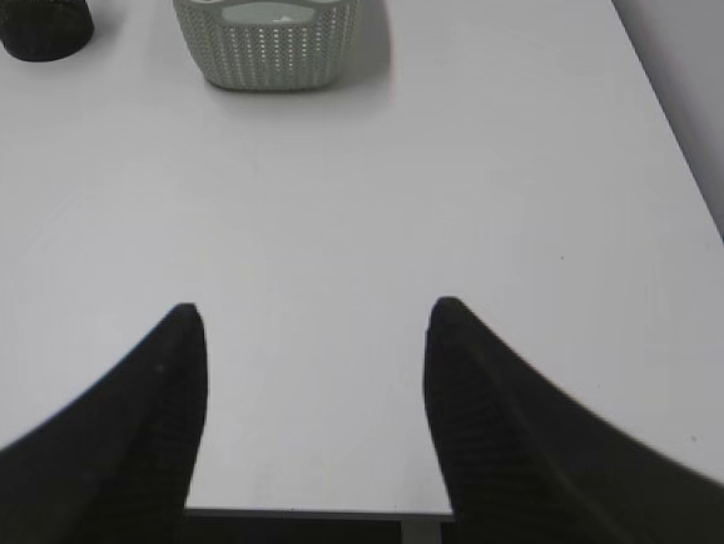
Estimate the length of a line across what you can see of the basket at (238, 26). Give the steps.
Real span ≈ 13.0 cm
Edges: (177, 16), (358, 16)
Span in the image = 358 − 177 = 181 px
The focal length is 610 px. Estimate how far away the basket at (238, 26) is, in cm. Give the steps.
Distance = focal length × real span / span in the image = 610 × 13.0 / 181 = 43.8 cm
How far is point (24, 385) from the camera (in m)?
0.34
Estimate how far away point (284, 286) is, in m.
0.38
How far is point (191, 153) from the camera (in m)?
0.45
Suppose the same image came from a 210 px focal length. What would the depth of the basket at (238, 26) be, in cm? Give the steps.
Distance = focal length × real span / span in the image = 210 × 13.0 / 181 = 15.1 cm
